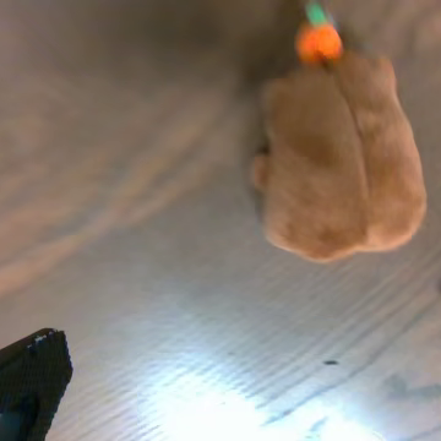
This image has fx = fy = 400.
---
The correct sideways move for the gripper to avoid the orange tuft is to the left.
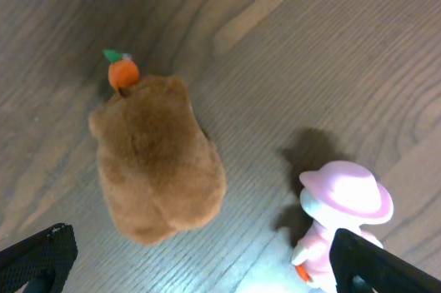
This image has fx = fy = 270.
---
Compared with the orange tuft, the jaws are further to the right in the image.
